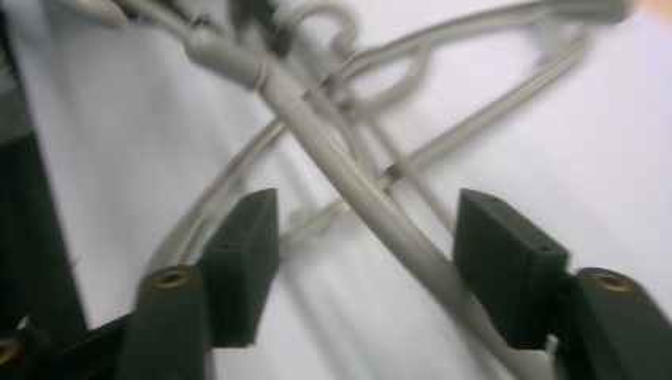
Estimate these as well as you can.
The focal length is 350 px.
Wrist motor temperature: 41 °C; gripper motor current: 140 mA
Say the depth of pixel x=332, y=342. -> about 7.5 in
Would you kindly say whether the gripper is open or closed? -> It is open.
Give me the range from the camera to pixel x=105, y=339. -> about 7.4 in
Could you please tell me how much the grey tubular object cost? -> I'm sorry, but the photo can't tell me its price.
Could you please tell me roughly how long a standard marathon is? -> A standard marathon is about 42.2 kilometres long.
Estimate depth: the grey rod located at x=349, y=186. -> about 4.2 in
What's the distance from my viewpoint to pixel x=119, y=269? -> about 8.2 in
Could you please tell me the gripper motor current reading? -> The gripper motor current is 140 mA.
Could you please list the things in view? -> I can see dark gripper fingers, a grey object made of rods and curved wires, a white surface, and a dark area at the left edge.
